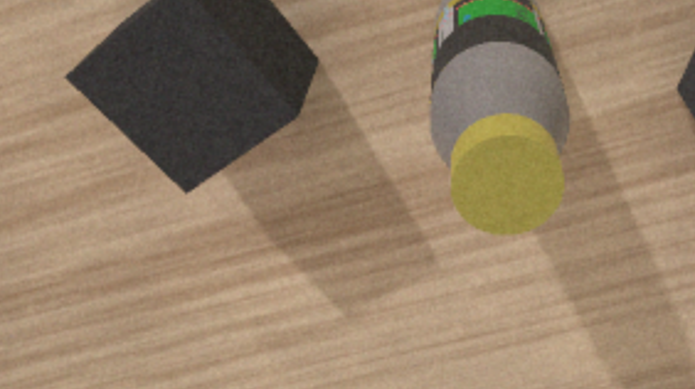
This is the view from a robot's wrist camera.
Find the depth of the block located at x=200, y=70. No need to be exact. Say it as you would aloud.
twenty-eight centimetres
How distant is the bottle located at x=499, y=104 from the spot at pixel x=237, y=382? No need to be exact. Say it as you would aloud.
twenty-six centimetres
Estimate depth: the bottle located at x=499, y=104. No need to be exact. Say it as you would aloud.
twenty-one centimetres
